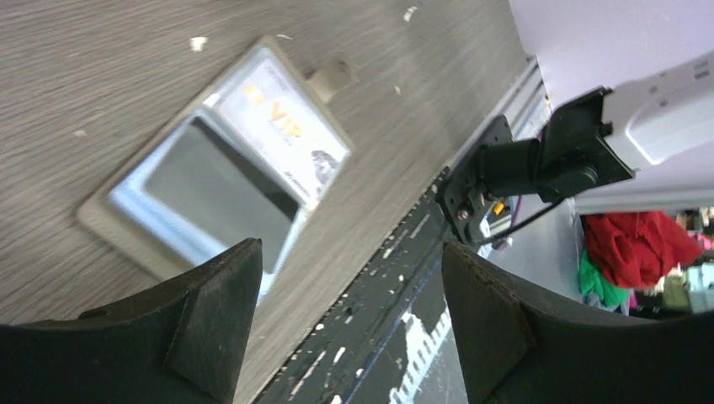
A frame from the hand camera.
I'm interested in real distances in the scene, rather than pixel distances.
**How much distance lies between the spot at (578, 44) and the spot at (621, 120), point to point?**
Just about 353 millimetres.

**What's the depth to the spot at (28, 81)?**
157 millimetres, roughly.

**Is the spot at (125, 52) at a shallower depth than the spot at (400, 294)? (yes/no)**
yes

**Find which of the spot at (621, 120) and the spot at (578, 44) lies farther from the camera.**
The spot at (578, 44) is deeper.

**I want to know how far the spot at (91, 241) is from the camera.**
168 millimetres, roughly.

